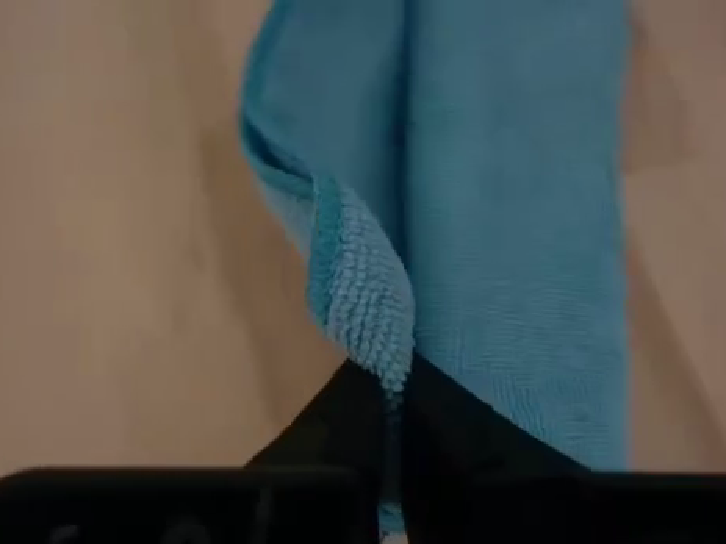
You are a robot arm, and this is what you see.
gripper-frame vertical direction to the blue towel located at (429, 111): up
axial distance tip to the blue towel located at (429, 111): 8 cm
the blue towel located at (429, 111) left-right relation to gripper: right
